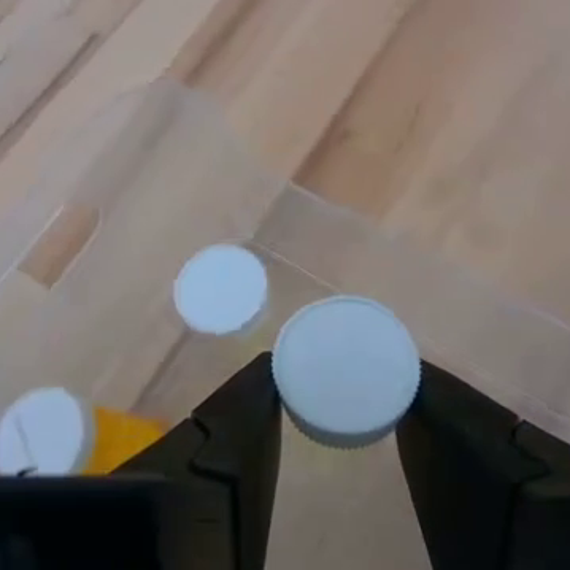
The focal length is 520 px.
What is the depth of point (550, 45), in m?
0.236
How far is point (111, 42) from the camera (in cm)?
26.7
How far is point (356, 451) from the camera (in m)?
0.187
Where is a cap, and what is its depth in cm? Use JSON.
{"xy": [346, 354], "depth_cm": 8.8}
